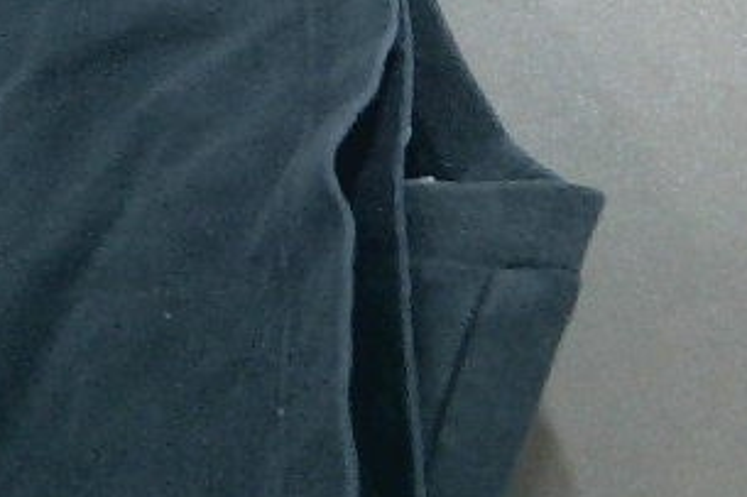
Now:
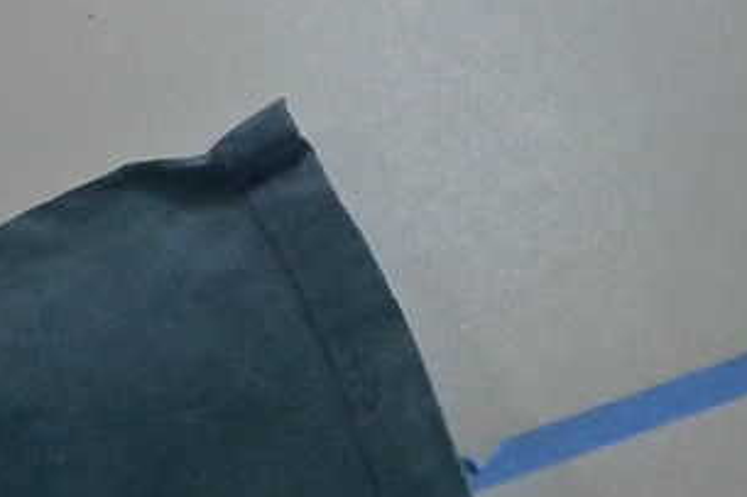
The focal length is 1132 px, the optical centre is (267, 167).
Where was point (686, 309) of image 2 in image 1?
out of view
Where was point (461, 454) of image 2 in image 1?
out of view
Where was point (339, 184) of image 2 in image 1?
out of view
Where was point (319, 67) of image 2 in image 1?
out of view
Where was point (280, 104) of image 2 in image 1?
out of view
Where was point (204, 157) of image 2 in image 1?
out of view
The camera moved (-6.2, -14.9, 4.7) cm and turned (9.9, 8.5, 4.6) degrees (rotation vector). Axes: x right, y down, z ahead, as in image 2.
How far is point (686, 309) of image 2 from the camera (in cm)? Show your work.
In image 1: out of view, so can't triangulate
Estimated depth ≈ 29.7 cm
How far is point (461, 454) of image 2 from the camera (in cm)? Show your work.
In image 1: out of view, so can't triangulate
Estimated depth ≈ 28.4 cm
